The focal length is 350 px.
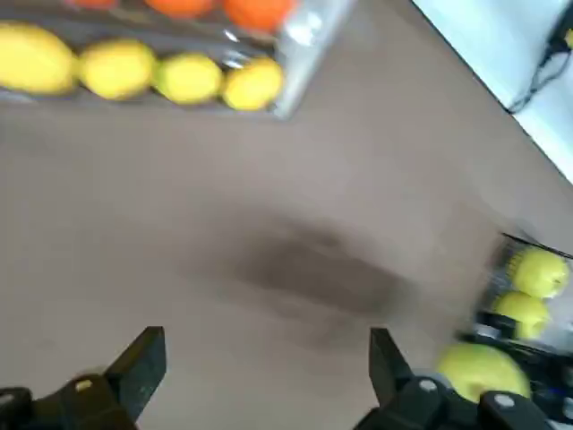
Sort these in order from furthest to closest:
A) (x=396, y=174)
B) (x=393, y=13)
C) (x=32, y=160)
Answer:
(x=396, y=174) > (x=393, y=13) > (x=32, y=160)

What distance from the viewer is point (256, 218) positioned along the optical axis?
539 millimetres

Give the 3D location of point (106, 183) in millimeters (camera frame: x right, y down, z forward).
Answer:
(-230, -47, 437)

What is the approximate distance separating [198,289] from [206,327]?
0.072 m

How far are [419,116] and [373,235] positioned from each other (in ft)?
0.743

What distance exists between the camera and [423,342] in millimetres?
814

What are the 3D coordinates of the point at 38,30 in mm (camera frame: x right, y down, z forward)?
(-237, -181, 328)

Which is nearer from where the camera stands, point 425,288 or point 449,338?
point 425,288

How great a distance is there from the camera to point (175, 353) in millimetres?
555

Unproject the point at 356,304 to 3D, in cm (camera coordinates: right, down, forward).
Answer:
(13.6, 16.6, 68.6)

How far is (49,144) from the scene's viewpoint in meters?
0.400

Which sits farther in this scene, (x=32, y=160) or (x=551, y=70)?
(x=551, y=70)

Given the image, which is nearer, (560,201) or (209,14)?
(209,14)

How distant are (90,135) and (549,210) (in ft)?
3.276

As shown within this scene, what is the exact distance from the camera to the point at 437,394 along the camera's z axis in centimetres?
9.2

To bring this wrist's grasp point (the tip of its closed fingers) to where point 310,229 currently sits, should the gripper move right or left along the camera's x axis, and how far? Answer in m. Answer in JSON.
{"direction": "right", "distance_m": 0.046}

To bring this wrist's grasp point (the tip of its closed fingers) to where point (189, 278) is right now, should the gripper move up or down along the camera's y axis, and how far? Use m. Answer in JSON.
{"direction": "down", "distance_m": 0.037}

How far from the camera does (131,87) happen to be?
1.248 feet

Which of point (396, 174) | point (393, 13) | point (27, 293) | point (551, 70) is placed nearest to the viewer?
point (27, 293)

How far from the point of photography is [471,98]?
645mm

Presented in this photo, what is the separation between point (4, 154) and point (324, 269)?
1.575ft

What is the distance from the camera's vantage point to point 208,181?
19.30 inches

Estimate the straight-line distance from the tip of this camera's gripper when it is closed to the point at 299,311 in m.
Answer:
0.491

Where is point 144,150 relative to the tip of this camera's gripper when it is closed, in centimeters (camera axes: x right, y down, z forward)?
(-17.6, -14.0, 28.8)

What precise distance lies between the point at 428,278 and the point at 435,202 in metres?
0.173

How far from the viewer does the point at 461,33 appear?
59.4cm

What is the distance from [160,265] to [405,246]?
18.07 inches
